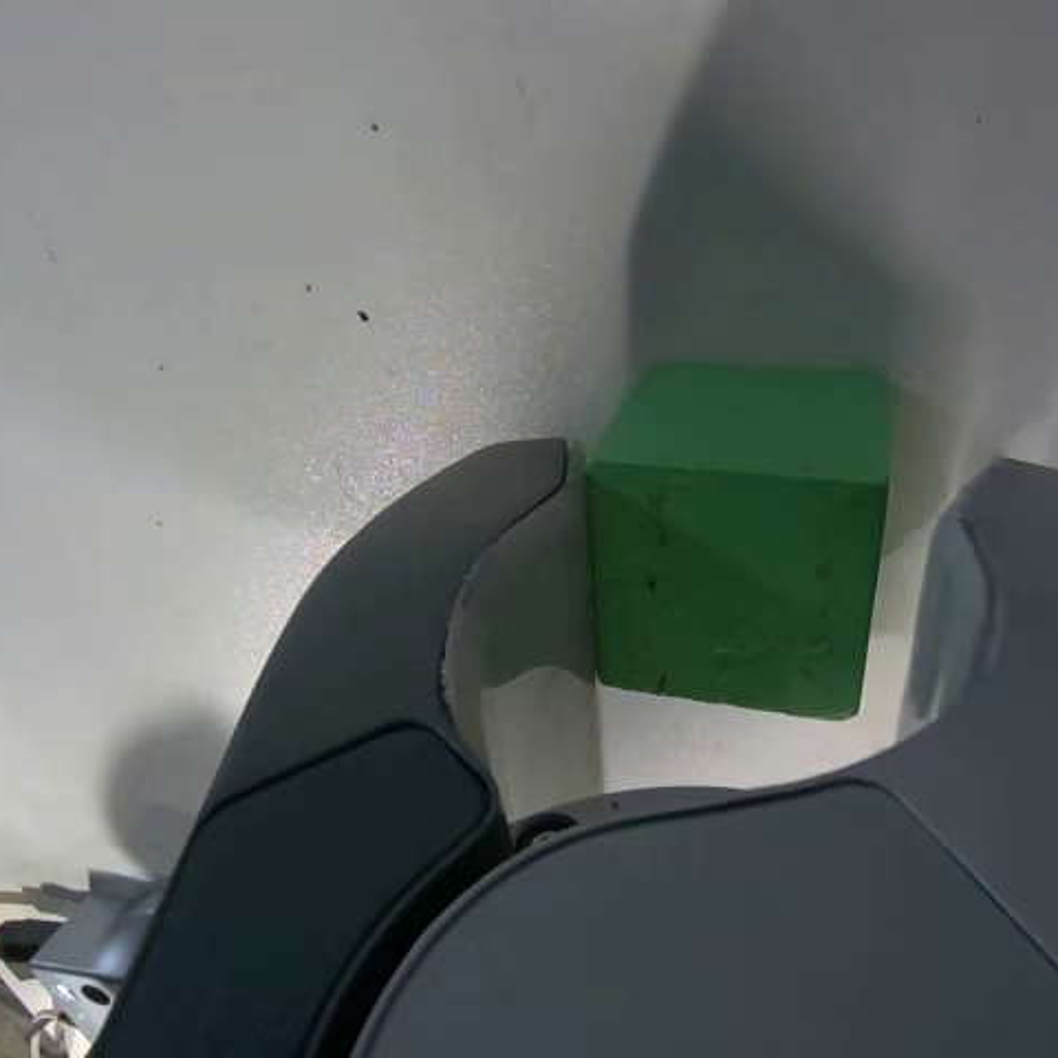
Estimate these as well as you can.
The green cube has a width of 36 millimeters.
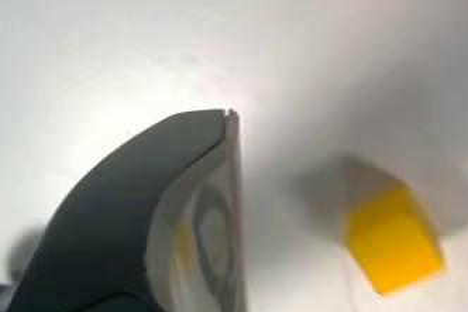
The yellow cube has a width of 43 millimeters.
